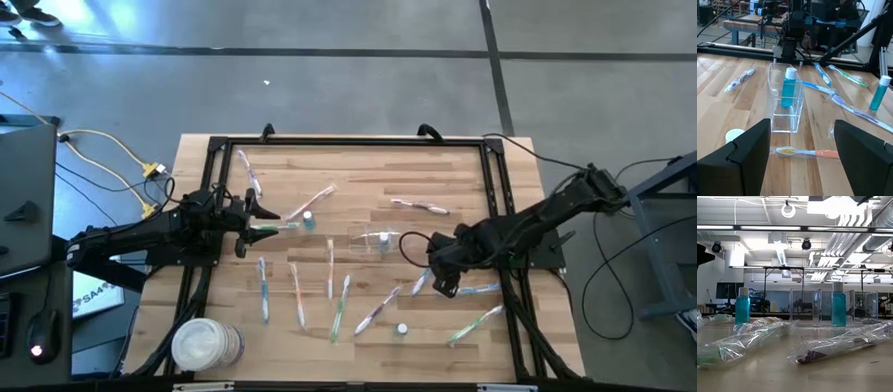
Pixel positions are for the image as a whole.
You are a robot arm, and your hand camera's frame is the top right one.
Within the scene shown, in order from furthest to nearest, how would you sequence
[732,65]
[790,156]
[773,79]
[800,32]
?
[800,32] → [732,65] → [773,79] → [790,156]

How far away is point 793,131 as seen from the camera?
13.89 inches

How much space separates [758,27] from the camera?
1.656 meters

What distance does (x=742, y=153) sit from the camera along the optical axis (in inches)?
2.52

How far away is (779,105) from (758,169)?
0.354 metres

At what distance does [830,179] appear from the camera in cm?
26.6

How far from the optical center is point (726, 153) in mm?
64

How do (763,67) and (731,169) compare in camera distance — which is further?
(763,67)

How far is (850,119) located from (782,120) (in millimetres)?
161

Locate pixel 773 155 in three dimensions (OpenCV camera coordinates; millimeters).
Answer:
(-36, 95, 290)

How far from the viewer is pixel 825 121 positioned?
0.399 metres

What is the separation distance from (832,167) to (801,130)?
101mm

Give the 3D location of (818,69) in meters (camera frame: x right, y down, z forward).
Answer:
(0.089, -0.110, 0.695)

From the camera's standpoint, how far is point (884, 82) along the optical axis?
447mm

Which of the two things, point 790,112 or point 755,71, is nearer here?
point 790,112

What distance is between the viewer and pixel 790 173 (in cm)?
26.5

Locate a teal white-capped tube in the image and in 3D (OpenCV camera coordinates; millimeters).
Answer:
(788, 88), at (-14, -22, 393)

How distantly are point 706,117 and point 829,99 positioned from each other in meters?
0.311
